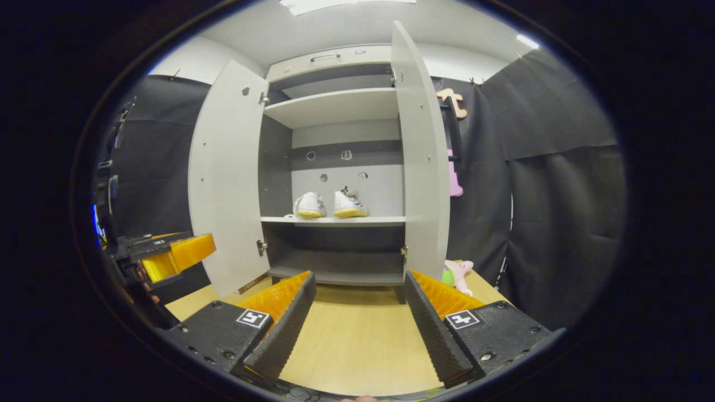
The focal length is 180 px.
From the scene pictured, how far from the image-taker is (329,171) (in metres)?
0.756

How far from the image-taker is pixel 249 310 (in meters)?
0.069

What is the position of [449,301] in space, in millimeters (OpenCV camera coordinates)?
(58, 70, 88)

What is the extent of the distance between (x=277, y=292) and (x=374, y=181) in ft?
2.183

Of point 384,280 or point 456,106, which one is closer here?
point 384,280

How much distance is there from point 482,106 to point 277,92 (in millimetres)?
1238

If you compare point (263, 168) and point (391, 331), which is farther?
point (263, 168)

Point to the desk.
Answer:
(357, 347)

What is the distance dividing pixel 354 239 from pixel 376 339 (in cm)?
47.7

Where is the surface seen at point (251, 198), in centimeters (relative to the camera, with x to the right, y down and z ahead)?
(-33.6, -2.4, 48.6)

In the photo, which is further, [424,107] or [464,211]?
[464,211]

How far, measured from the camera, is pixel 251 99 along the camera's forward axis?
0.413 metres

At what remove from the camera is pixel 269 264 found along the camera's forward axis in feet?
1.764

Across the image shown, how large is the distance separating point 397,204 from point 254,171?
0.556m

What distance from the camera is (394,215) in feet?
2.400

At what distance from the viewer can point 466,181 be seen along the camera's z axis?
0.902m

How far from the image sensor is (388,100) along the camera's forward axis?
51.1cm

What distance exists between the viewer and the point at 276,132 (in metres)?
0.618
